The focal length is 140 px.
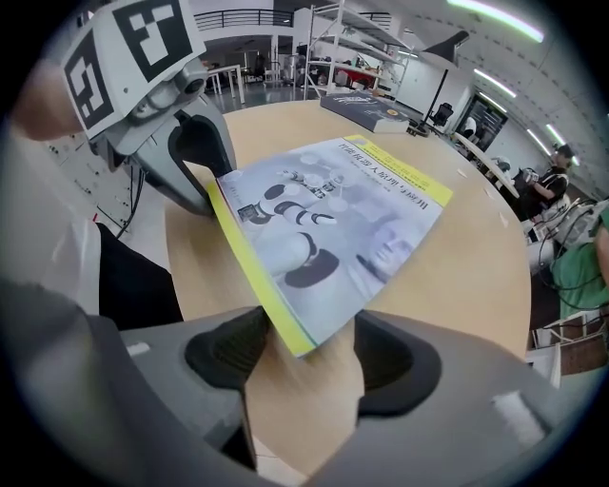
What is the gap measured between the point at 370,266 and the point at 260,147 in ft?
0.824

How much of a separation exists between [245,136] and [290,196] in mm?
231

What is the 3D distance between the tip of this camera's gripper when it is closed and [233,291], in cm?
5.5

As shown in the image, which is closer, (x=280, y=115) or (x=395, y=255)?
(x=395, y=255)

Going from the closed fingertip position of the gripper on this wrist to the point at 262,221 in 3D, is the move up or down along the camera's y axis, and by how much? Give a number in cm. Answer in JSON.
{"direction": "up", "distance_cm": 6.9}

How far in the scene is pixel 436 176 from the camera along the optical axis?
237 millimetres

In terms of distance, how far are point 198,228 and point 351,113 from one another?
18.35 inches

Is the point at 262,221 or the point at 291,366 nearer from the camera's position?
the point at 291,366

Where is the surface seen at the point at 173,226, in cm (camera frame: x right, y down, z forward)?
(-15.9, -1.5, 13.4)

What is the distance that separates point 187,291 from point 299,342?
4.14 inches

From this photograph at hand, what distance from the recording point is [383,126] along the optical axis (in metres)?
0.298

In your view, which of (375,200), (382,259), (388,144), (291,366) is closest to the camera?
(291,366)

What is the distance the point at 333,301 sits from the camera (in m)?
0.095

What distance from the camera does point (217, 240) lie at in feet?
0.425

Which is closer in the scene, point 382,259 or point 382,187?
point 382,259

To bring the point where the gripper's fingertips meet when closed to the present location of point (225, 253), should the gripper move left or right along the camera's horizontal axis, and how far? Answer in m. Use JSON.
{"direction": "left", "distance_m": 0.070}

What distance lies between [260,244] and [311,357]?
9.5 cm

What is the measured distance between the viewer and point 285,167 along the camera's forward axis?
159 mm

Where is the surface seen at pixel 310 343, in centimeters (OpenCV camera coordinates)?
(0.2, 6.7, 8.0)

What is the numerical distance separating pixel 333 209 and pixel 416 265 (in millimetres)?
109

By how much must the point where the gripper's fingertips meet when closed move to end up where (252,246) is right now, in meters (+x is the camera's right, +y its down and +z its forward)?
(-0.037, -0.047, 0.004)

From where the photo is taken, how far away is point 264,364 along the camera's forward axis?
0.089 m

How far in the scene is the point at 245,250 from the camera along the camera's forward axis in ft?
0.357

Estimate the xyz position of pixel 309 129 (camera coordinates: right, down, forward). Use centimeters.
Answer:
(0.4, -24.2, 27.2)

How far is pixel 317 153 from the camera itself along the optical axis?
179 millimetres

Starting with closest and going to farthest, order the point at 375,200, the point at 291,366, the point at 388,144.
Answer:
the point at 291,366 → the point at 375,200 → the point at 388,144

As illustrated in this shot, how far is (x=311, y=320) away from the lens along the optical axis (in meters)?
0.088
